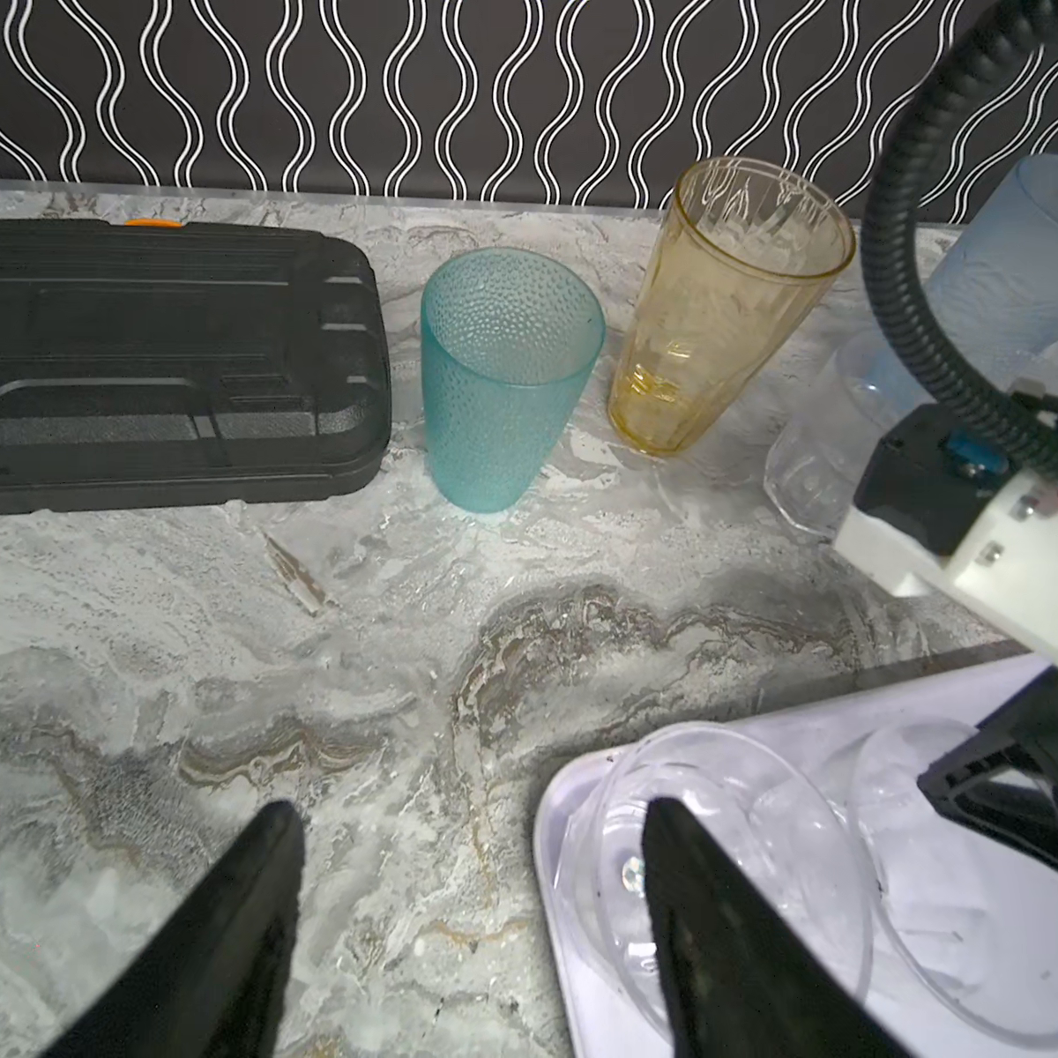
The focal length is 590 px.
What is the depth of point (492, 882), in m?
0.24
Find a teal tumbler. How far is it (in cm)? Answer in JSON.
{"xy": [511, 317], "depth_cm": 28.6}
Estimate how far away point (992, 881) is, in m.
0.27
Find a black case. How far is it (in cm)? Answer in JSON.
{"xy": [64, 365], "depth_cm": 26.7}
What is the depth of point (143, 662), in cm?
27.2
